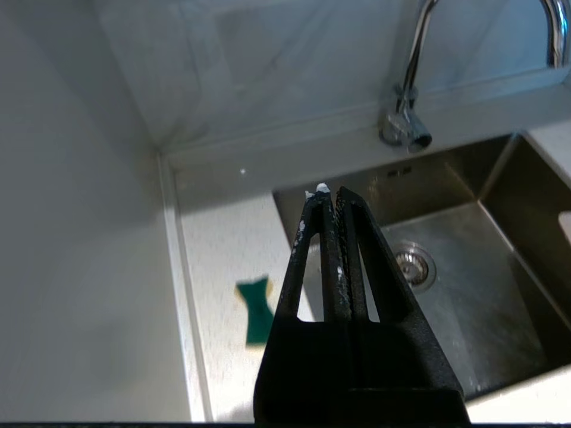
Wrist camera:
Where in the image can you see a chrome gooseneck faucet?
column 407, row 107
